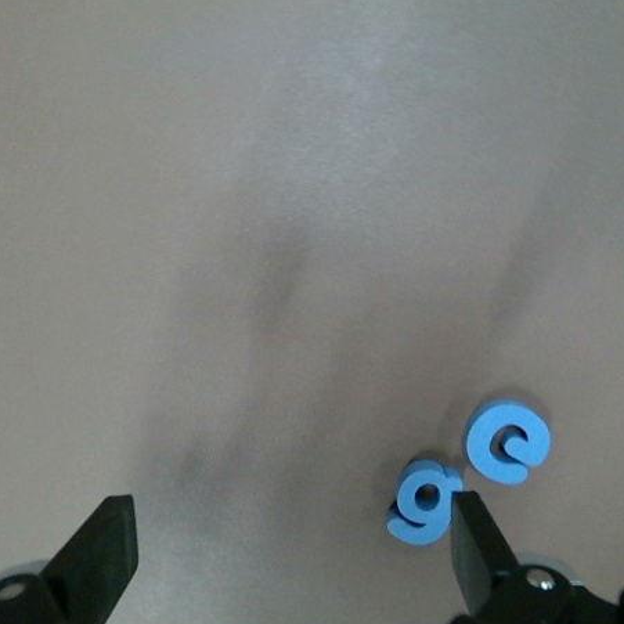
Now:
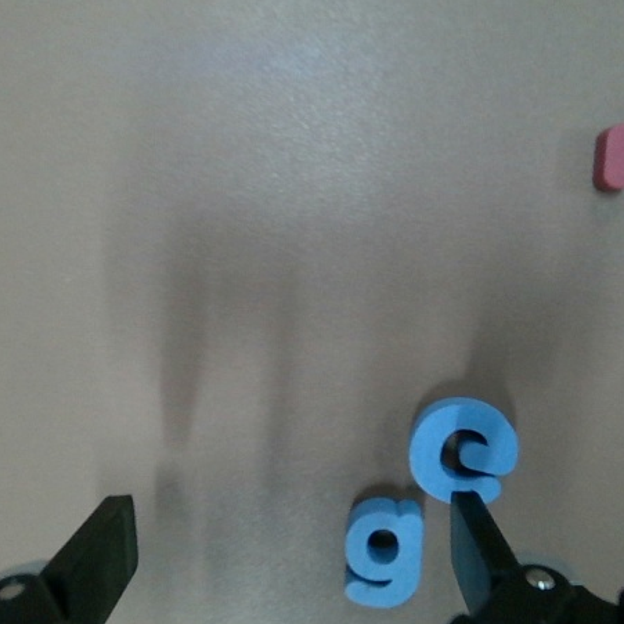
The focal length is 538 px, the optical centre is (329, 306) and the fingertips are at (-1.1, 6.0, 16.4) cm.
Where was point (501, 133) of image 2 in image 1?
[587, 222]
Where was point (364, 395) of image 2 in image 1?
[435, 384]
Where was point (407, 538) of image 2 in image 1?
[447, 495]
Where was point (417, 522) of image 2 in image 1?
[458, 484]
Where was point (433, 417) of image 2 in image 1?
[493, 410]
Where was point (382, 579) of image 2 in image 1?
[420, 521]
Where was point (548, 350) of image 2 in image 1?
[589, 384]
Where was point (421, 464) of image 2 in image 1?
[475, 442]
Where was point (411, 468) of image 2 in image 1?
[467, 443]
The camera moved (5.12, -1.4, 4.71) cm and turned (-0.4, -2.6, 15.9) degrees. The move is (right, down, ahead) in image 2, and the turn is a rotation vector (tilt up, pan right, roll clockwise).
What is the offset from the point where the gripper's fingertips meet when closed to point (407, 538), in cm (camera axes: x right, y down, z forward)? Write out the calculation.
In image 1: (447, 495)
Lens distortion: small
Corrected for the turn = (447, 495) rotated by (0.4, 2.6, -15.9) degrees = (520, 450)
Parallax in x = 520 − 407 = 113 px
Pixels from centre = 520 − 329 = 191 px
Depth = (focal length × move right − pixels from centre × move ahead) / parallax = (538 × 5.12 − 191 × 4.71) / 113 = (2754.56 − 899.61) / 113 = 1854.95 / 113 = 16.4 cm
Right of the camera = (x − centre x) × depth / focal length = (407 − 329) × 16.4 / 538 = 2.4 cm
Down from the camera = (y − centre y) × depth / focal length = (538 − 306) × 16.4 / 538 = 7.1 cm
Offset = (right, down, depth) − fingertips = (2.4, 7.1, 16.4) − (-1.1, 6.0, 16.4) = (3.5, 1.1, 0.0) cm
Between the fingers? maybe
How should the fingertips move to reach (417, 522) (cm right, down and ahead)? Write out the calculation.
In image 1: (458, 484)
Lens distortion: small
Corrected for the turn = (458, 484) rotated by (0.4, 2.6, -15.9) degrees = (528, 436)
Parallax in x = 528 − 417 = 111 px
Pixels from centre = 528 − 329 = 199 px
Depth = (focal length × move right − pixels from centre × move ahead) / parallax = (538 × 5.12 − 199 × 4.71) / 111 = (2754.56 − 937.29) / 111 = 1817.27 / 111 = 16.4 cm
Right of the camera = (x − centre x) × depth / focal length = (417 − 329) × 16.4 / 538 = 2.7 cm
Down from the camera = (y − centre y) × depth / focal length = (522 − 306) × 16.4 / 538 = 6.6 cm
Offset = (right, down, depth) − fingertips = (2.7, 6.6, 16.4) − (-1.1, 6.0, 16.4) = (3.8, 0.6, 0.0) cm
Between the fingers? maybe
